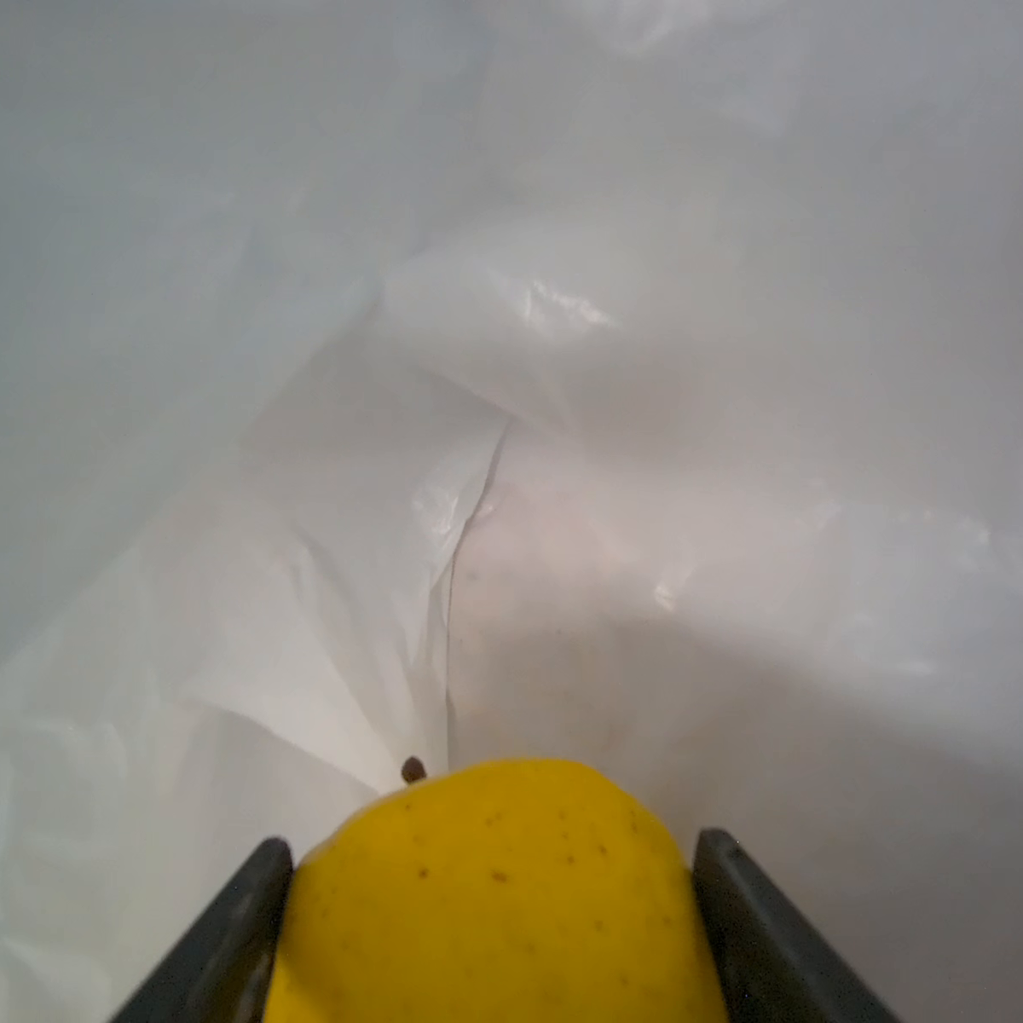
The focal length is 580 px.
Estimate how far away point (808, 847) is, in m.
0.114
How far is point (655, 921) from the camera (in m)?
0.078
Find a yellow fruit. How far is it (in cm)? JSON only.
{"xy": [499, 897], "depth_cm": 7.6}
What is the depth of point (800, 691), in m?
0.124
